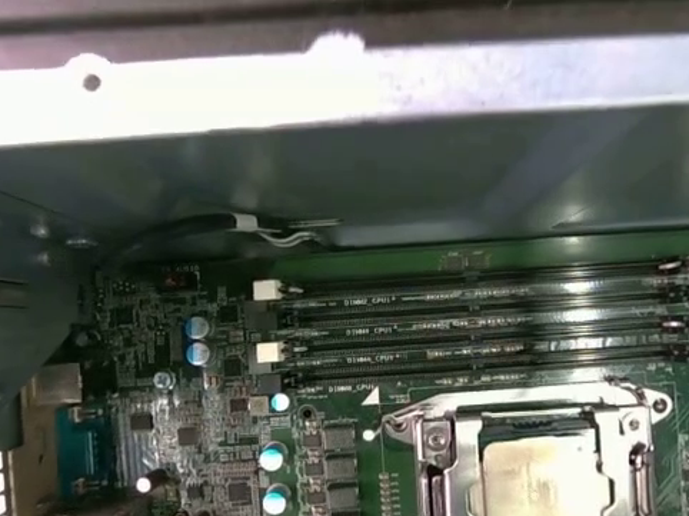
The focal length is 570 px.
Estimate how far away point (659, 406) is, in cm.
20.3
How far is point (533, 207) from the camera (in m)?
0.16
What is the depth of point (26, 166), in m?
0.09
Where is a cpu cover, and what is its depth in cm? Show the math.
Pixel: (452, 475)
Edge pixels: (418, 489), (650, 478)
Span in the image = √((650 − 418)² + (489 − 478)²) = 232 px
Real span ≈ 8.1 cm
Distance = focal length × real span ÷ span in the image = 570 × 8.1 ÷ 232 = 19.9 cm
